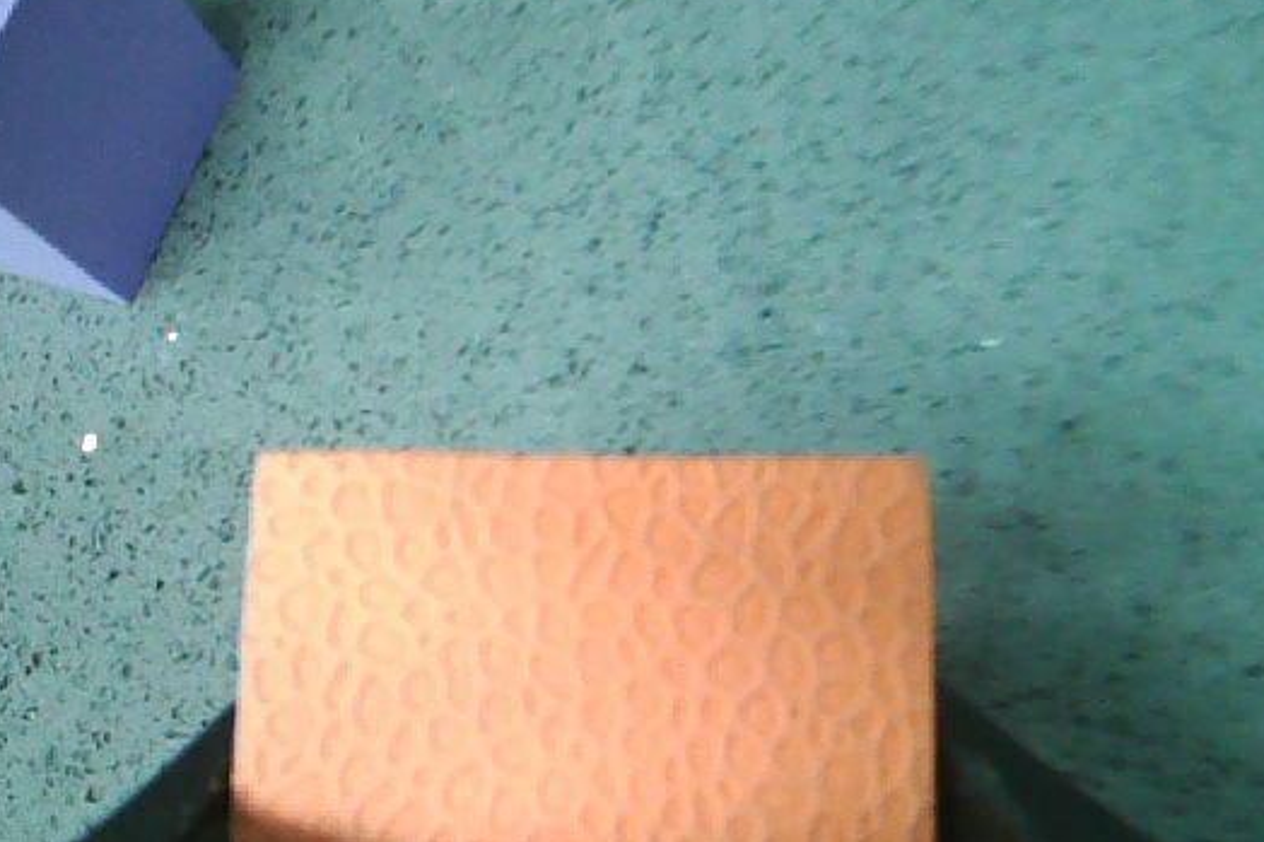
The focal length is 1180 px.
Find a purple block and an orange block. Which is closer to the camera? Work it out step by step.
Purple block: pixel (15, 95), depth ≈ 20.8 cm
Orange block: pixel (582, 775), depth ≈ 8.2 cm
Comparison: 8.2 < 20.8
Answer: orange block
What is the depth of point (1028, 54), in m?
0.226
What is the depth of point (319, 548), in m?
0.087
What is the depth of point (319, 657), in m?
0.086
